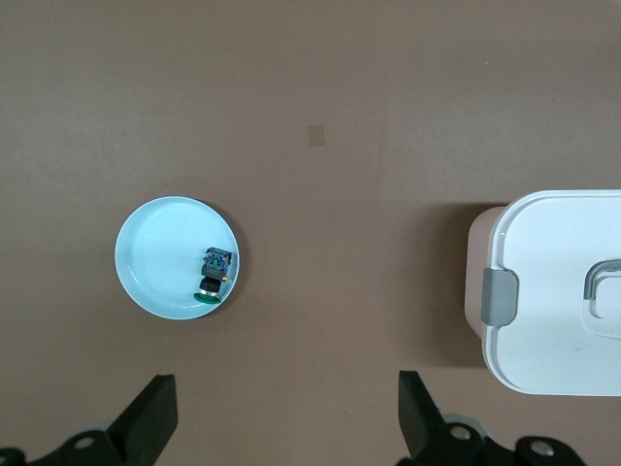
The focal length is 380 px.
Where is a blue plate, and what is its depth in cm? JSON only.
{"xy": [165, 238], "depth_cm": 56.5}
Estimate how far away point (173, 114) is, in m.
0.55
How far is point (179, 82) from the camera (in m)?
0.55
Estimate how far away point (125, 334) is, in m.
0.59
